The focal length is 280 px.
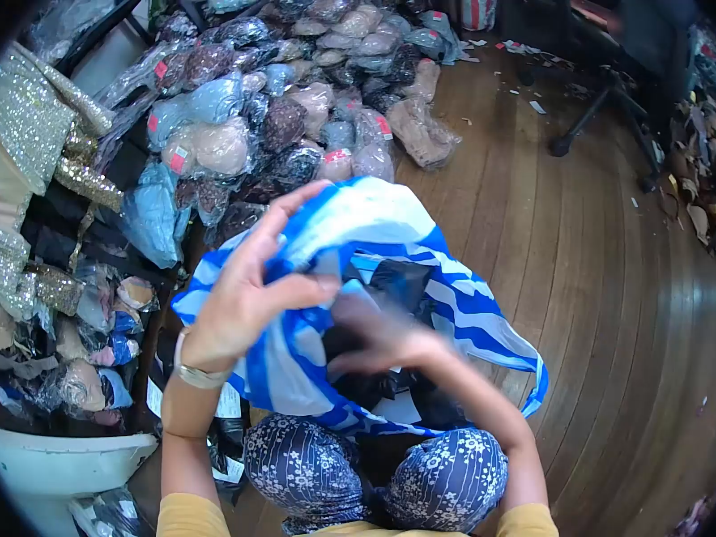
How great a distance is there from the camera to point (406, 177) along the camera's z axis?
743 millimetres

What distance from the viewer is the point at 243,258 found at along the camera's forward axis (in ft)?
0.51

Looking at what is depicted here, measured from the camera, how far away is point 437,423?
487 mm

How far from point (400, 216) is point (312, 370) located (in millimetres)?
130

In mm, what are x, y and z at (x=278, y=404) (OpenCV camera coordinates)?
(-63, 106, 190)

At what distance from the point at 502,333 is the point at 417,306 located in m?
0.17

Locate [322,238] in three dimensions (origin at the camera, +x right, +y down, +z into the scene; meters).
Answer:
(-0.020, -0.017, 0.153)

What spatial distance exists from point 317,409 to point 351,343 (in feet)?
0.37

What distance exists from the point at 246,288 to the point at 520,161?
834 mm

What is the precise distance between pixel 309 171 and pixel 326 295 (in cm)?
54.1

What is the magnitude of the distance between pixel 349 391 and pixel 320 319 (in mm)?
292

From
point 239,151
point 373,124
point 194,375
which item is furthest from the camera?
point 373,124

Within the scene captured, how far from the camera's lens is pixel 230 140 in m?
0.45

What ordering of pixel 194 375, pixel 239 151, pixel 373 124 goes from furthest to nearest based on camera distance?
pixel 373 124, pixel 239 151, pixel 194 375

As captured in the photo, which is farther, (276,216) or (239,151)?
(239,151)

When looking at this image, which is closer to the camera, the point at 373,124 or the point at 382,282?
the point at 382,282

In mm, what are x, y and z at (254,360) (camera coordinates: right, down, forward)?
(-72, 63, 173)

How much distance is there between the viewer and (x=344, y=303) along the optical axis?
1.049 feet

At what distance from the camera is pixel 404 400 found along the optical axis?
1.659 feet

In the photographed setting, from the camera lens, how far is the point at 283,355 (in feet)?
0.57

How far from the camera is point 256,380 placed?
0.586ft

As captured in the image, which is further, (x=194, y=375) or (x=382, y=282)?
(x=382, y=282)

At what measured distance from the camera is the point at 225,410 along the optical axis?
591mm
